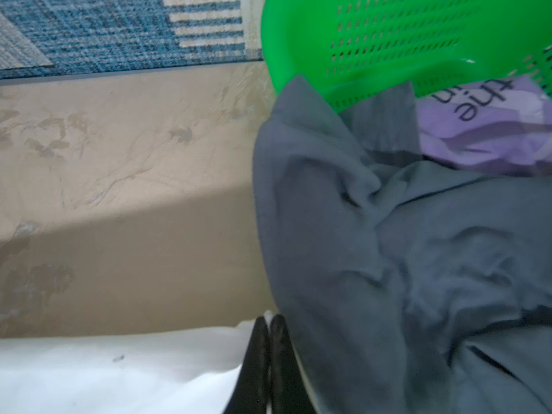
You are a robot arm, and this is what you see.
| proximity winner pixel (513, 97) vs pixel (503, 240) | pixel (503, 240) |
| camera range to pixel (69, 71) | 25 centimetres |
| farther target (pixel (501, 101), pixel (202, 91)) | pixel (202, 91) |
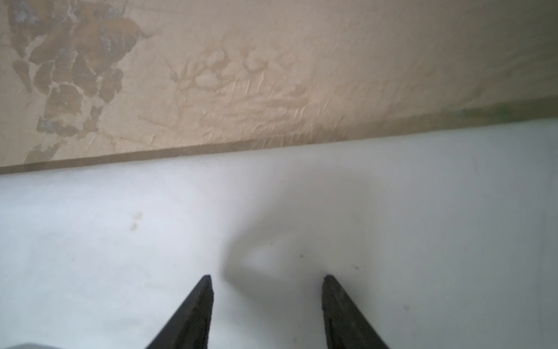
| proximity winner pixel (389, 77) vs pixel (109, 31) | pixel (389, 77) |
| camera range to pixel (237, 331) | 10 centimetres |
